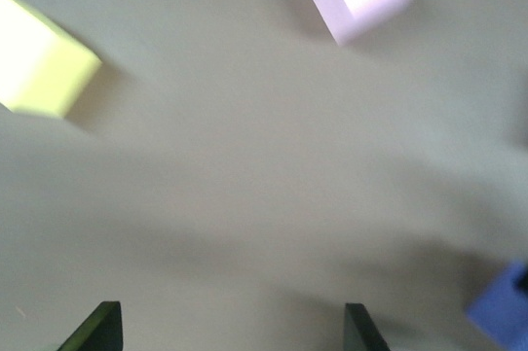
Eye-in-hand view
Input: Need to align with the yellow block near (1, 42): what's my horizontal and vertical correction? Answer in cm.
Output: I'd say 16.1 centimetres left and 14.8 centimetres up.
